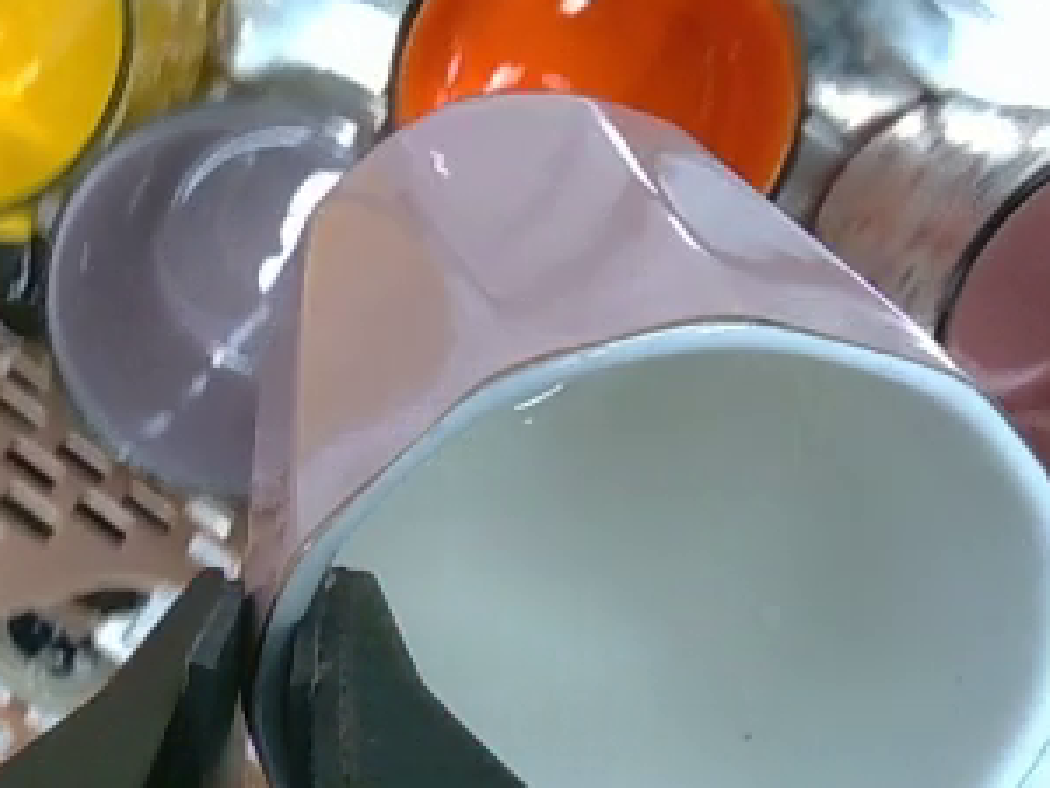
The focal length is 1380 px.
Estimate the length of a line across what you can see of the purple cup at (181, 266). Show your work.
Actual size ≈ 8.7 cm
Edge pixels: (118, 453), (242, 89)
Size in pixels = √((242 - 118)² + (453 - 89)²) = 385 px
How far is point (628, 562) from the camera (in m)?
0.183
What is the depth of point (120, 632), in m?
0.386
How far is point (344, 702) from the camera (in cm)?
10.2
